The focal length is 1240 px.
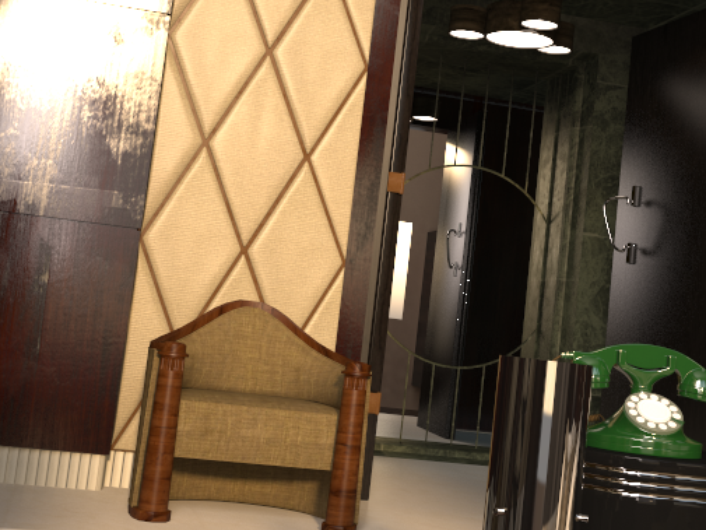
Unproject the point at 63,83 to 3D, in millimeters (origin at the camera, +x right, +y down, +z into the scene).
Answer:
(-791, -497, 3377)

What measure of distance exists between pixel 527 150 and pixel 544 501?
469cm

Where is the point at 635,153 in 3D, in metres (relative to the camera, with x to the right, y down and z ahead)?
(1.09, -0.43, 4.74)

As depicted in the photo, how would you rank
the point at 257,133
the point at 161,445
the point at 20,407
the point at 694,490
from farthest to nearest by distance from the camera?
the point at 257,133 → the point at 20,407 → the point at 161,445 → the point at 694,490

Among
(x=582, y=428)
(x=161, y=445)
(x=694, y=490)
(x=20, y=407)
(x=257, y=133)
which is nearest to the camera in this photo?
(x=582, y=428)

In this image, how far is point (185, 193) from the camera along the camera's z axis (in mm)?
3534

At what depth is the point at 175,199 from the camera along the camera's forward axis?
353 centimetres

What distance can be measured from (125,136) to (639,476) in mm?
2279

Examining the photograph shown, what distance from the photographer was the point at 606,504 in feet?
4.71

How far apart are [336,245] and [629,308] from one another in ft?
4.95

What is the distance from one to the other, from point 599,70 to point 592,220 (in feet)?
2.24

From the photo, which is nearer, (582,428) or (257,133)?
(582,428)

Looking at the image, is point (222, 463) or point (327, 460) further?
point (222, 463)

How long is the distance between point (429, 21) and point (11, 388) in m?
2.77

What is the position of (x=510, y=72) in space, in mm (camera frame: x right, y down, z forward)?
(747, -911, 5795)

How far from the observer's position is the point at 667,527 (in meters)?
1.42

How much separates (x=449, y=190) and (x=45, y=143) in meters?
2.67

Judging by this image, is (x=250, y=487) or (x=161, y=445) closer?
(x=161, y=445)

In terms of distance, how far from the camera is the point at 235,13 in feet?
11.8

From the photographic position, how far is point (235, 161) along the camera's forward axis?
3.57m

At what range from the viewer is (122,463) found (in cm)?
350

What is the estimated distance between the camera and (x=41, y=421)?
132 inches

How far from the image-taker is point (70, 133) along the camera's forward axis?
3.38m
